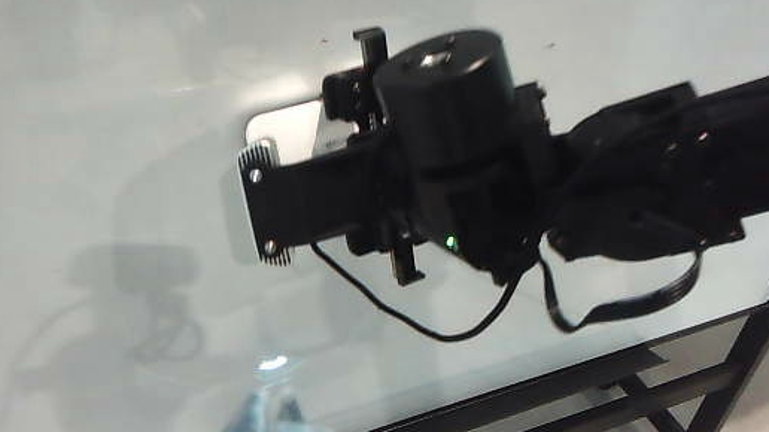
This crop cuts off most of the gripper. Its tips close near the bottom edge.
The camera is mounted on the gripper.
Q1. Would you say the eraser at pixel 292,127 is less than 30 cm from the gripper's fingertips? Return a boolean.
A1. false

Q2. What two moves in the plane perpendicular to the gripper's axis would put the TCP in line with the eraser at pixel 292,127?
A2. left 2.9 cm / down 15.7 cm

